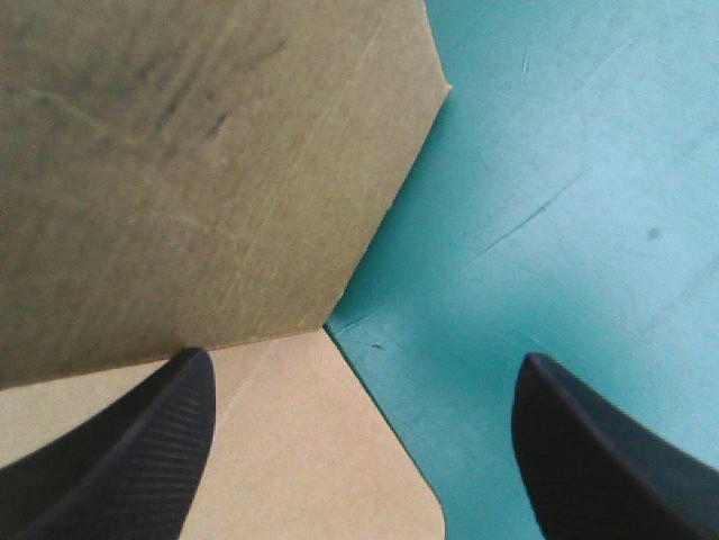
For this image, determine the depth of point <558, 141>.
Depth: 20.3 cm.
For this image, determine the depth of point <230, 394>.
Depth: 23.5 cm.
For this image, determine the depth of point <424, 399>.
Depth: 21.3 cm.
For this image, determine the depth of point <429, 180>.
Depth: 21.7 cm.
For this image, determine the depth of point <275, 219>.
Depth: 14.0 cm.
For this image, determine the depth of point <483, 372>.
Depth: 20.7 cm.
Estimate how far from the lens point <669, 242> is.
Somewhere near 19.1 cm.
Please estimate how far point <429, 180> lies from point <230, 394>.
12.2 cm or so.
